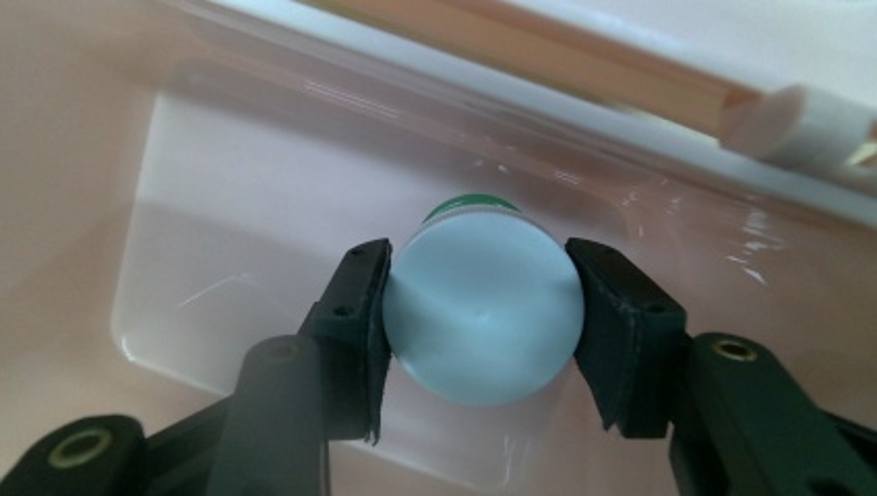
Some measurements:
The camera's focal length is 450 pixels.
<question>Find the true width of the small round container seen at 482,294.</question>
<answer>1.5 in</answer>
